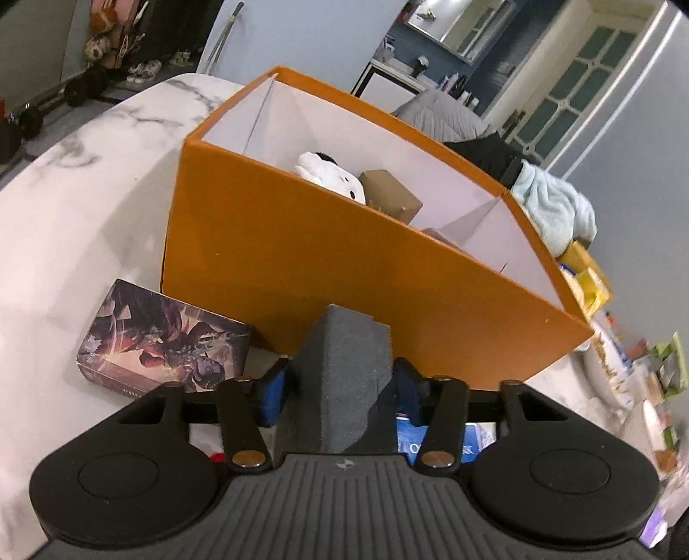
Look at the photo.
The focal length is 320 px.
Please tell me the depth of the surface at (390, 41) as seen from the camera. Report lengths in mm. 1713 mm
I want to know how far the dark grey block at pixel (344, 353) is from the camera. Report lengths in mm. 127 mm
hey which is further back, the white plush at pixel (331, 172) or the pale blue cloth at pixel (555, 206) The pale blue cloth
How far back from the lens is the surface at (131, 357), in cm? 12.8 cm
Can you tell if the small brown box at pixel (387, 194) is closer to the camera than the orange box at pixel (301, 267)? No
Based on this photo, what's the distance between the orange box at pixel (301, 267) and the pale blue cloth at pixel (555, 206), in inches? 31.3 in
